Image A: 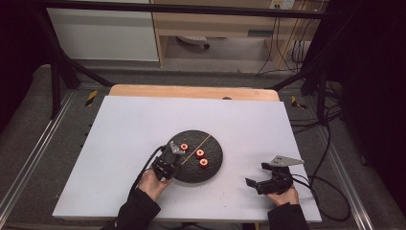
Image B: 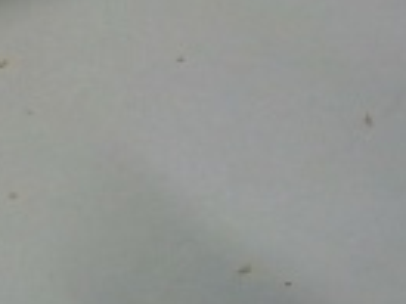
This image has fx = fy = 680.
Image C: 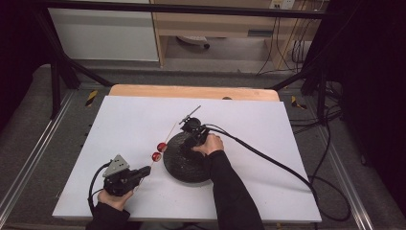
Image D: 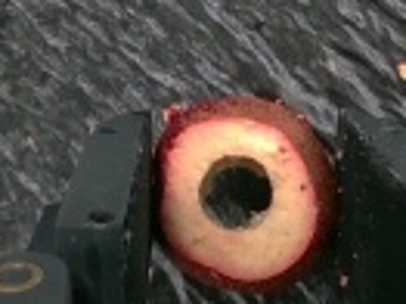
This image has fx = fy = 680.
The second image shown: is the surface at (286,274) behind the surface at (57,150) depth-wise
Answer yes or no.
no
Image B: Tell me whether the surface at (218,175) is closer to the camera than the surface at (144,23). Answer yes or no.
yes
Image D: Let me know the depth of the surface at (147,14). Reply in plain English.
Close to 5.2 inches.
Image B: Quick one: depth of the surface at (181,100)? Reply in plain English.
Close to 5.7 inches.
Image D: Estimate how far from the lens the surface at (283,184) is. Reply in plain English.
It's roughly 3.6 inches from the lens.
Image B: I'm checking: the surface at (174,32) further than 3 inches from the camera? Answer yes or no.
yes
